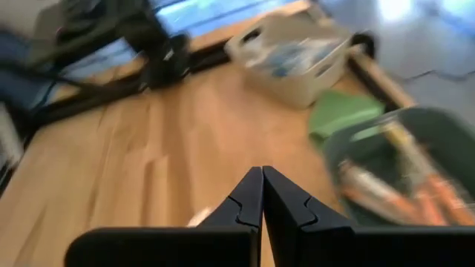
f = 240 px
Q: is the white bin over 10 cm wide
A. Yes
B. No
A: A.
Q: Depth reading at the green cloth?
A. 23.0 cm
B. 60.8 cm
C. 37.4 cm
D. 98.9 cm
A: C.
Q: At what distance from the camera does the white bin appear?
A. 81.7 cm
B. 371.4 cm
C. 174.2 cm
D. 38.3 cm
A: D.
